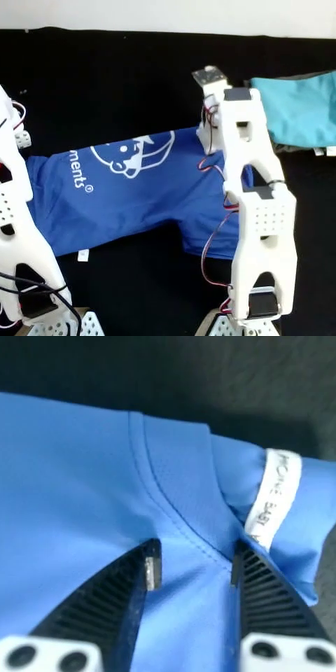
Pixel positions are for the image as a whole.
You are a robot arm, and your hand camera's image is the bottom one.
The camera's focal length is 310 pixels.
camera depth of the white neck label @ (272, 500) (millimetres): 112
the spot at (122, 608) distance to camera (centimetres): 9.4
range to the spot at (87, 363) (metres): 0.110
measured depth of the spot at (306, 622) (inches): 3.4
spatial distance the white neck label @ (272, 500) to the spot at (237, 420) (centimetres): 3.2
